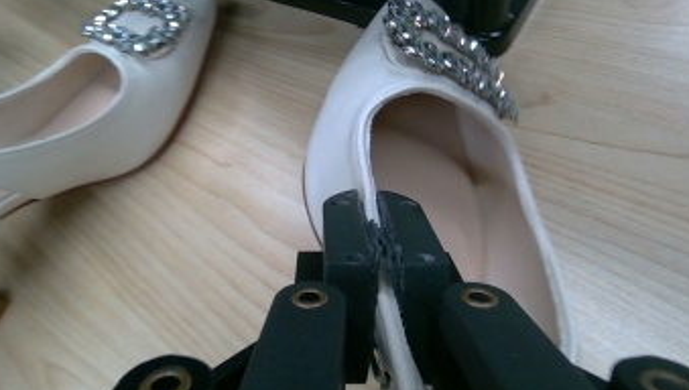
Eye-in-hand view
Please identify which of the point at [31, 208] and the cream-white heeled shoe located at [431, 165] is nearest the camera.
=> The cream-white heeled shoe located at [431, 165]
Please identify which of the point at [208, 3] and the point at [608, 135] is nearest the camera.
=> The point at [608, 135]
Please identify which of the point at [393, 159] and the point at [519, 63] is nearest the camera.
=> The point at [393, 159]
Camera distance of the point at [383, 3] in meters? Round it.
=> 0.23 metres
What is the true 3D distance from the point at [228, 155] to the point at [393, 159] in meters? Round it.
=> 0.10 metres
